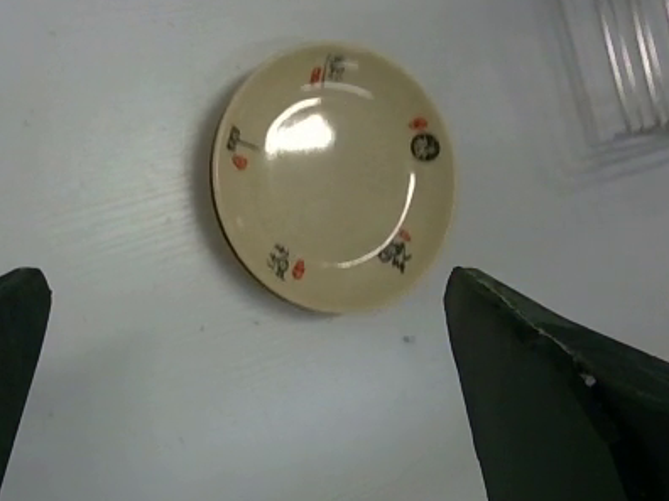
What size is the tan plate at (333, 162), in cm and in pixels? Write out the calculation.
Actual size ~ 14.5 cm
Edges: (332, 44), (332, 311)
Size in the image = 311 - 44 = 267 px
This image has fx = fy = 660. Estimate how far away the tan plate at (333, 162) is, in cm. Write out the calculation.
Depth = focal length * actual size / size in the image = 660 * 14.5 / 267 = 35.8 cm
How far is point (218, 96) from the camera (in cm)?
35.7
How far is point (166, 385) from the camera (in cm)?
33.3
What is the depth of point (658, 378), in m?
0.083
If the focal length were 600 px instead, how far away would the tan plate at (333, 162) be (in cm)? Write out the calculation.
Depth = focal length * actual size / size in the image = 600 * 14.5 / 267 = 32.6 cm
